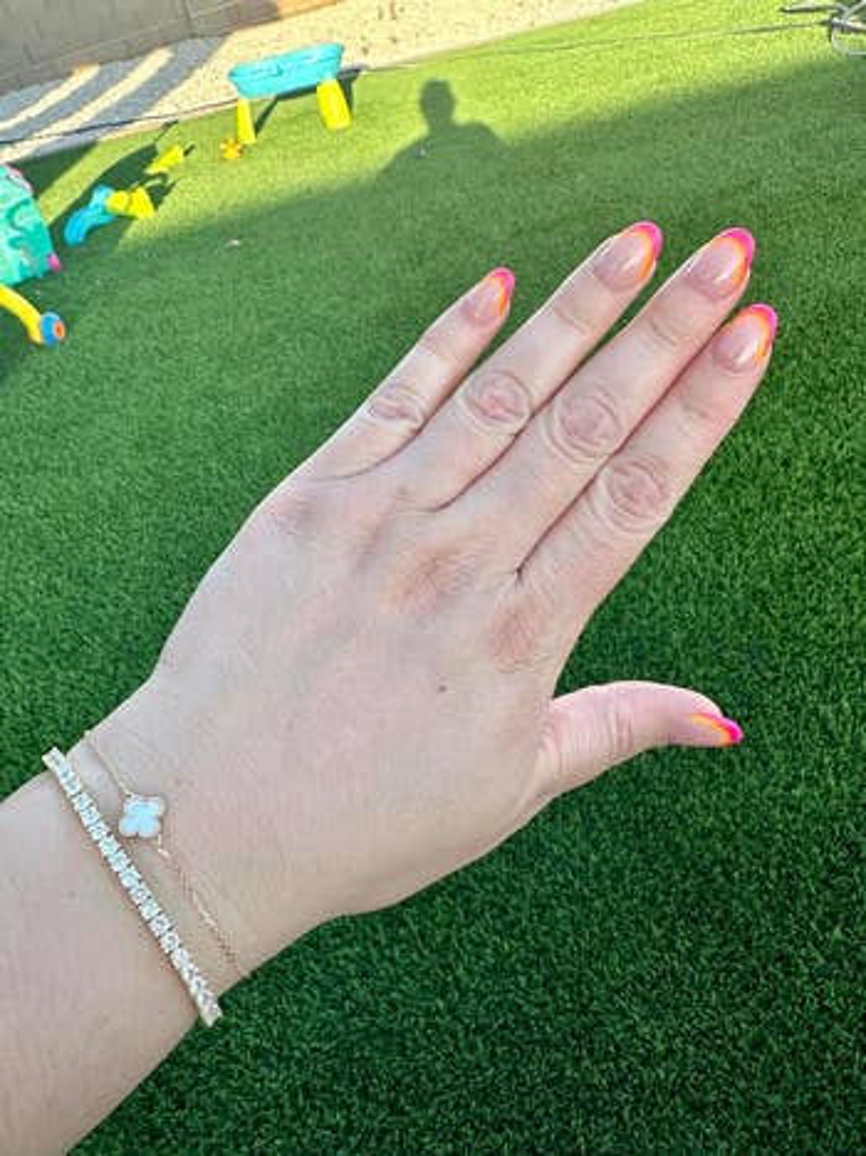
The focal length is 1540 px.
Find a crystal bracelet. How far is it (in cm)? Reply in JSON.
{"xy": [134, 887], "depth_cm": 30.5}
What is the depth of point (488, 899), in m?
0.417
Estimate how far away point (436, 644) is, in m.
0.332
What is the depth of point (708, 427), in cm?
33.0
